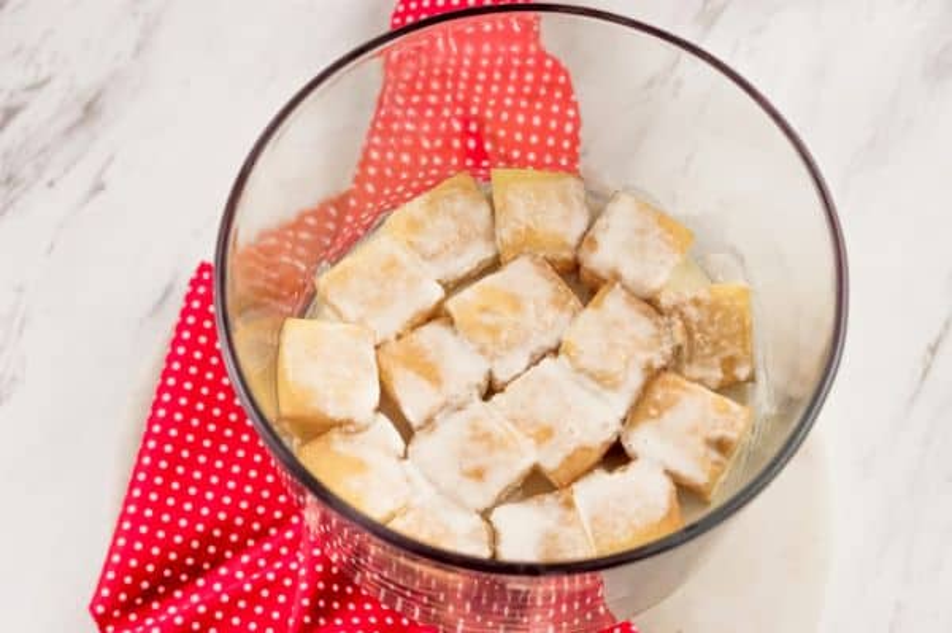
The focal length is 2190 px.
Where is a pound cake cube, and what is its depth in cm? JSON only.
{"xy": [514, 316], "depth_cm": 55.4}
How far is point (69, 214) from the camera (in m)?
0.629
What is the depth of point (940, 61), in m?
0.647
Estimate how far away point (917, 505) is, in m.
0.588
